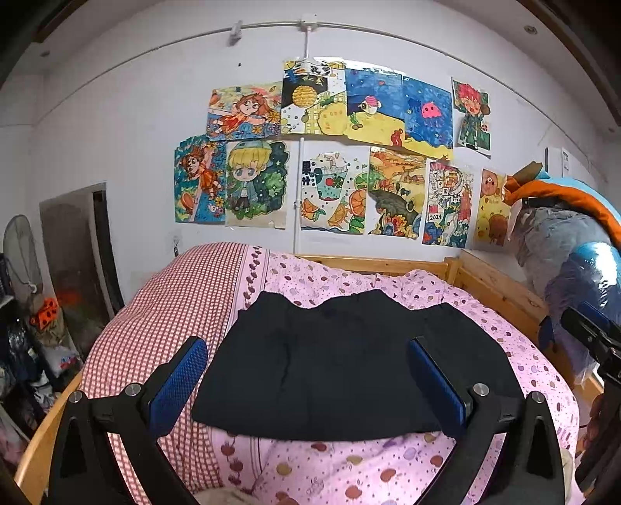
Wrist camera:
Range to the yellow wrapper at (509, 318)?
no yellow wrapper in view
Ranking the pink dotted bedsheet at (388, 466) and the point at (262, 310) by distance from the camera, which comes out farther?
the point at (262, 310)
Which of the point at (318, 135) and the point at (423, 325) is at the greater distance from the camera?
the point at (318, 135)
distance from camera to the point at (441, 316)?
approx. 45.8 cm
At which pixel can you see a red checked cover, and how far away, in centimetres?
(171, 311), 39.7 cm
